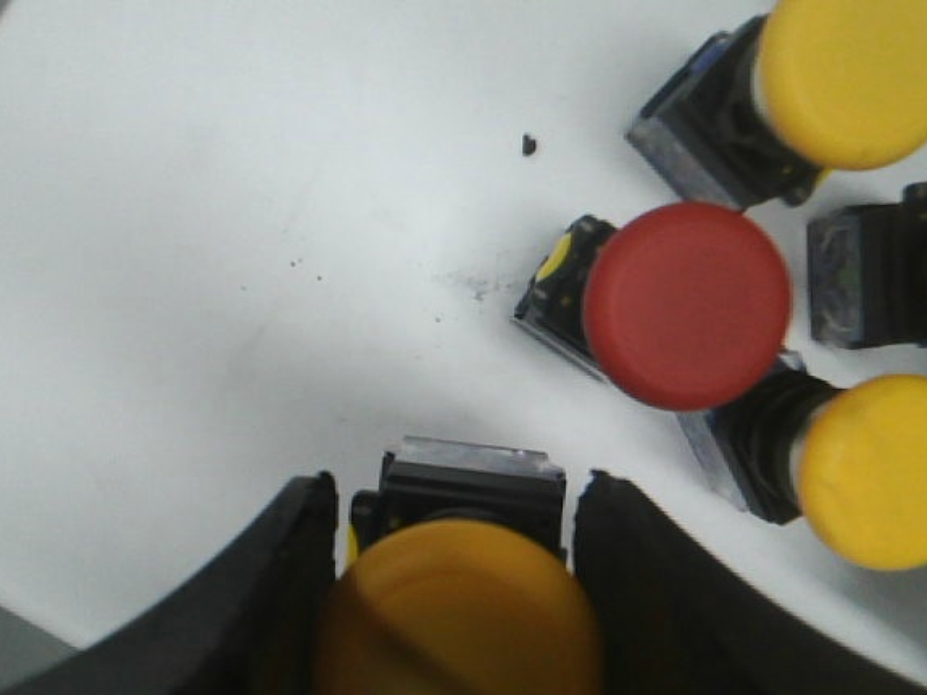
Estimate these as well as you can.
How far back from the lens is the yellow button at <460, 655>? Round it. 10 centimeters
How wide must the gripper open to fit around the red button at <684, 303>? Round it. 4 centimeters
Estimate how far the red button at <684, 303> lies from the yellow button at <460, 655> in the physical scene. Round it. 8 centimeters
